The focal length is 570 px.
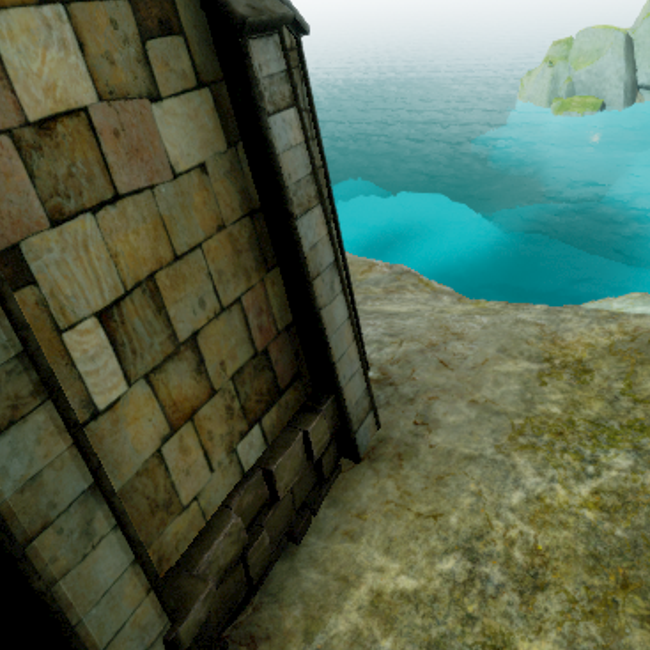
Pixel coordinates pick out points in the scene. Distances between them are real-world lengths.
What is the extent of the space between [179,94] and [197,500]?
13.2ft

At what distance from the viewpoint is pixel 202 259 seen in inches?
233

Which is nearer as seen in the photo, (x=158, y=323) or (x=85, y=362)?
(x=85, y=362)

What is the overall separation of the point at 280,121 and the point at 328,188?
199 cm

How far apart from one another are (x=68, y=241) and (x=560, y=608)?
5965 mm

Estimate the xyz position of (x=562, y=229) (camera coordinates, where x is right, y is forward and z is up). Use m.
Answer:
(12.97, 29.01, 5.20)

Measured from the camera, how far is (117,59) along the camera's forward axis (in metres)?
4.84

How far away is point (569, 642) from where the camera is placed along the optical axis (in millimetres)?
5893

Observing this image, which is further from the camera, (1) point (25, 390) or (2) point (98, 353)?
(2) point (98, 353)

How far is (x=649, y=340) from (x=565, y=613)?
5.44m

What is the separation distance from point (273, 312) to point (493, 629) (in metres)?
4.15

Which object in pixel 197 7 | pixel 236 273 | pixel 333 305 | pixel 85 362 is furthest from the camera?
pixel 333 305

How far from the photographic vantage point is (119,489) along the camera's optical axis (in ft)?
17.9

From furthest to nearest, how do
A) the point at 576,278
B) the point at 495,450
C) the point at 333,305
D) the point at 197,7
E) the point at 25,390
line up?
1. the point at 576,278
2. the point at 495,450
3. the point at 333,305
4. the point at 197,7
5. the point at 25,390

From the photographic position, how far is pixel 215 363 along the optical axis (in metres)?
6.24

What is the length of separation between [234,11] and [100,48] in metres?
1.34

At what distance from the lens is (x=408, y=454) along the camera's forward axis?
26.8ft

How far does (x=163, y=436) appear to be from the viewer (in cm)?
578

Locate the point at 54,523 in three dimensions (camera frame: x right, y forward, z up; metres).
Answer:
(-1.84, 4.53, -1.34)

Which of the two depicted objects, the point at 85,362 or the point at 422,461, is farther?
the point at 422,461

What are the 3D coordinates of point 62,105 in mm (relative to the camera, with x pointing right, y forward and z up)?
(-1983, 4521, 1712)

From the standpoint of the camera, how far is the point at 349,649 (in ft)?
20.6

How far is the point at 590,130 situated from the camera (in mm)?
37678
